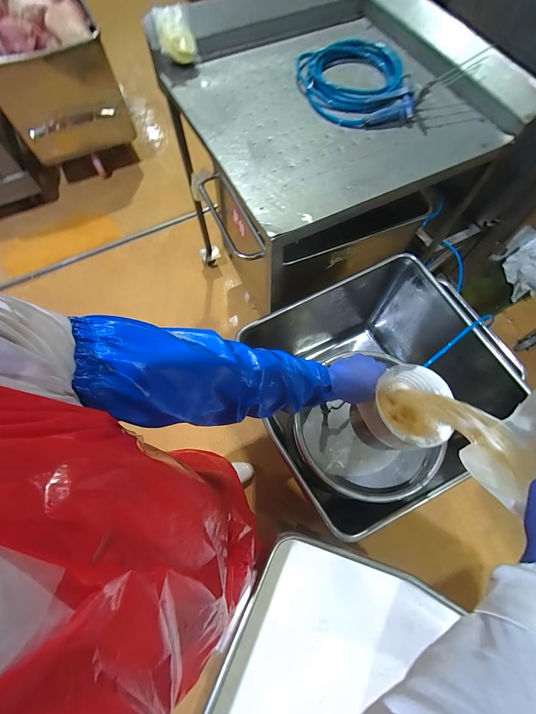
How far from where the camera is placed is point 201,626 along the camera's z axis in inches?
11.85

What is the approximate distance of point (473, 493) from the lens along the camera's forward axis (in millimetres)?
1224

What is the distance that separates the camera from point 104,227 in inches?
75.86

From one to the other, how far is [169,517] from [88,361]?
16.2 cm

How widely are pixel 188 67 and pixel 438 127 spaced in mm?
808

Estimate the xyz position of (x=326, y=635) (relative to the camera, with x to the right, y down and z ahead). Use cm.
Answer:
(16.7, 79.9, 75.8)

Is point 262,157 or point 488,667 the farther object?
point 262,157

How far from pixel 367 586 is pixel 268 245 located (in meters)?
1.023

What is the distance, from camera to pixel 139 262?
72.18 inches

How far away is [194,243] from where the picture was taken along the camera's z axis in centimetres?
179.6

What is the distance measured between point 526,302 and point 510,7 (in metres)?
1.231

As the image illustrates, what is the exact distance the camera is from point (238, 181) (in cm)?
80.4

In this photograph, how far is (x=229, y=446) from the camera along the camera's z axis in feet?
4.475

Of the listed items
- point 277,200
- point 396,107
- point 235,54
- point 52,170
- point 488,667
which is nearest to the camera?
point 488,667

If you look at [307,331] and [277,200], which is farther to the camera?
[307,331]

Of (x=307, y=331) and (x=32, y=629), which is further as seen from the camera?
(x=307, y=331)

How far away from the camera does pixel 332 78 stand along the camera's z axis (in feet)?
3.294

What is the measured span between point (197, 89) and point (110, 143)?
1.290 meters

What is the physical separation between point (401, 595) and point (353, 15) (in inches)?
75.00

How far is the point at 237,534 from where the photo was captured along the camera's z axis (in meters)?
0.464

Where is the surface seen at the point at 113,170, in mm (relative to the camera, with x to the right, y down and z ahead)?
(-1043, -1244, 2040)

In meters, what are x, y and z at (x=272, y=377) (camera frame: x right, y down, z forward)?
(0.006, 0.033, 0.410)

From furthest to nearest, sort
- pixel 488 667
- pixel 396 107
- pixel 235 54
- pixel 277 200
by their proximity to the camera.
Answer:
pixel 235 54
pixel 396 107
pixel 277 200
pixel 488 667
